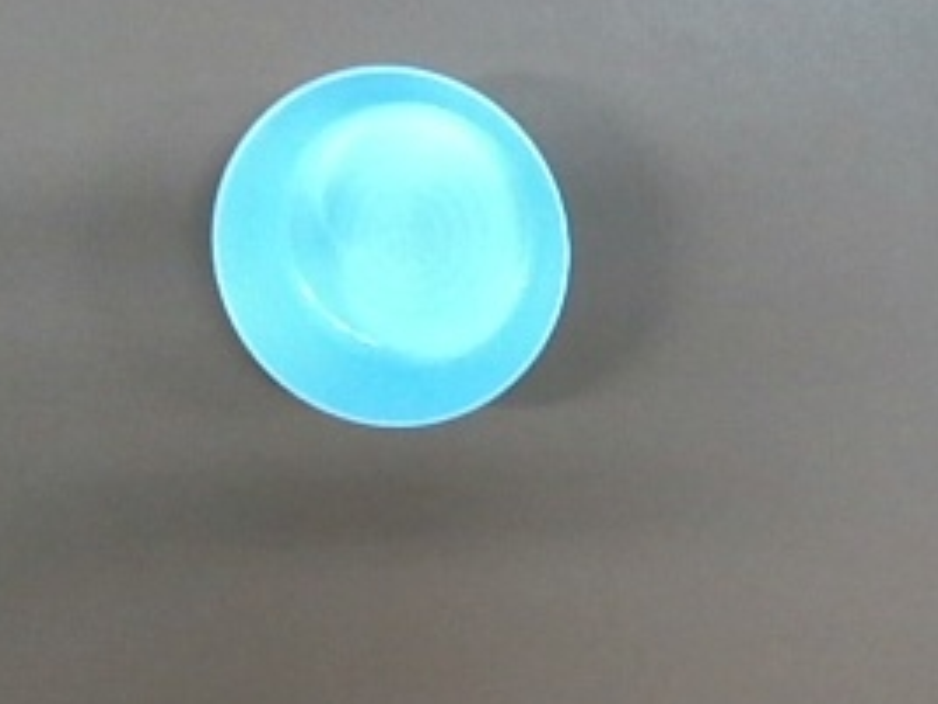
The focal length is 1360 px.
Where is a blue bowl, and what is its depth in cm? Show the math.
Pixel: (390, 243)
Edge pixels: (211, 248), (572, 248)
Span in pixels = 572 − 211 = 361 px
True span ≈ 12.3 cm
Depth = focal length × true span ÷ span in pixels = 1360 × 12.3 ÷ 361 = 46.3 cm
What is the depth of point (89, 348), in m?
0.513
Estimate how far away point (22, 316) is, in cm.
51.0
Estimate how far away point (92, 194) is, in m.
0.494
